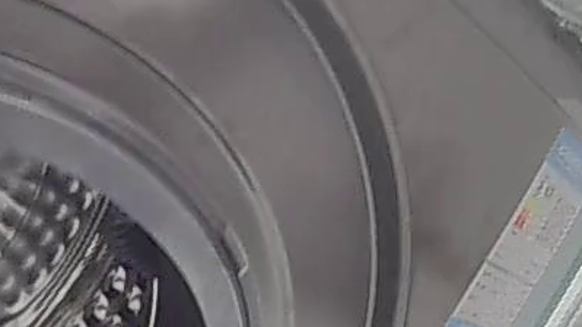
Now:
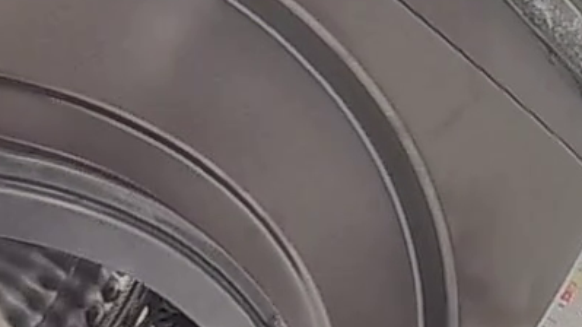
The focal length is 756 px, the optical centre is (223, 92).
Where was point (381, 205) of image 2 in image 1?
[334, 116]
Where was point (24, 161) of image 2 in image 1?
out of view
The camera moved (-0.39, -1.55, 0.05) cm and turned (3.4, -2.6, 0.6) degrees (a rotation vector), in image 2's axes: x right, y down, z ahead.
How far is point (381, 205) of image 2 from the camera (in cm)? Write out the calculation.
In image 1: (334, 116)
Lens distortion: small
Corrected for the turn = (334, 116) rotated by (-3.4, 2.6, -0.6) degrees = (370, 160)
Parallax in y = 160 - 205 = -45 px
Pixels from centre = 160 - 92 = 68 px
Depth = (focal length * move down - pixels from centre * move ahead) / parallax = (756 * (-1.55) - 68 * 0.05) / (-45) = (-1171.8 - 3.4) / (-45) = -1175.2 / (-45) = 26.1 cm
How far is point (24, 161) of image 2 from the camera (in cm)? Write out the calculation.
In image 1: out of view, so can't triangulate
Estimated depth ~ 19.0 cm
